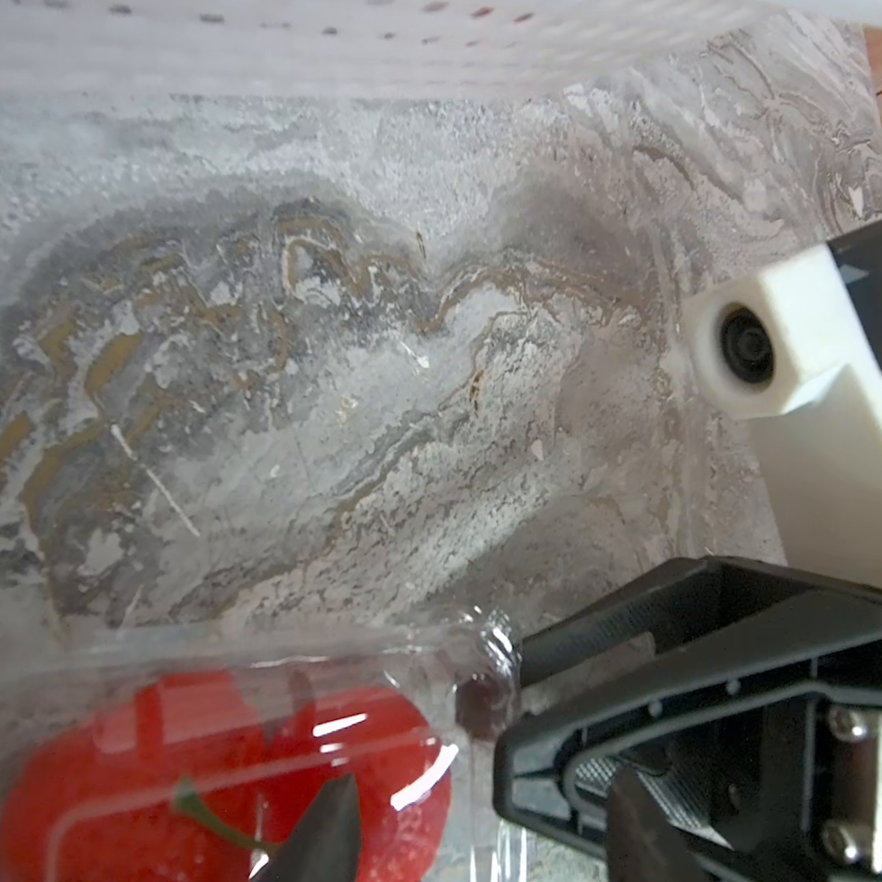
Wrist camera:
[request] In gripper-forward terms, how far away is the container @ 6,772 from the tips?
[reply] Ignoring sideways offset, the container @ 6,772 is ahead of the fingertips along the gripper's axis by 0.8 centimetres.
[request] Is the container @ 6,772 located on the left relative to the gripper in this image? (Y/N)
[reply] Y
